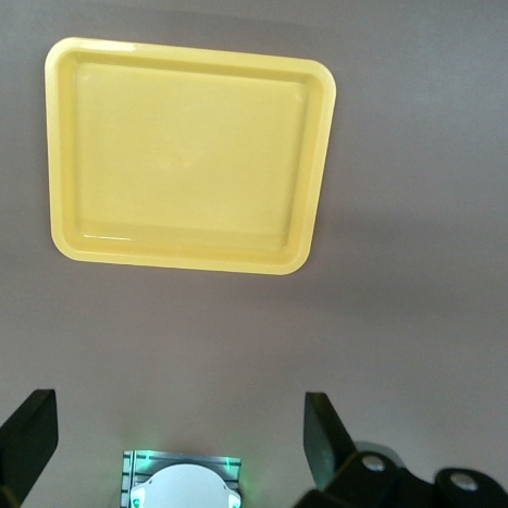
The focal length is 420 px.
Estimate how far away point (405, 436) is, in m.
0.691
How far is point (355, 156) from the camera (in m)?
0.537
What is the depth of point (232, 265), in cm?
55.8
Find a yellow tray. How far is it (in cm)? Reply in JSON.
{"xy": [187, 151], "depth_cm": 53.0}
